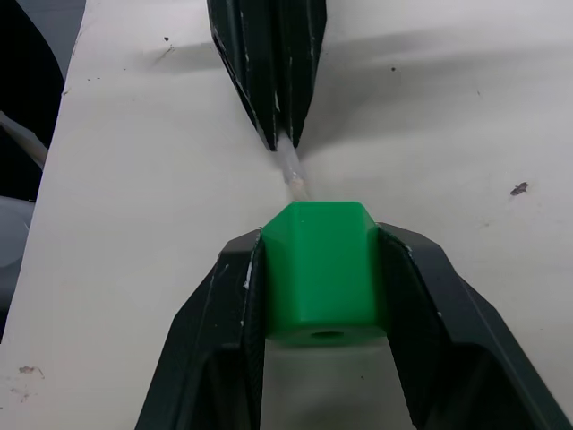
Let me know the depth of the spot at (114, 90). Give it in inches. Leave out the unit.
5.9

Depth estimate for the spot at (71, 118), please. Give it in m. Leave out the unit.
0.143

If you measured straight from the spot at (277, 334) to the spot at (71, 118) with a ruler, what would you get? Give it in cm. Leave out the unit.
12.7

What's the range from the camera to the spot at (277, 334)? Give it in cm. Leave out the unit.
7.8

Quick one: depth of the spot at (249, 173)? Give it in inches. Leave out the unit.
4.8

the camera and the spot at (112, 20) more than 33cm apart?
no

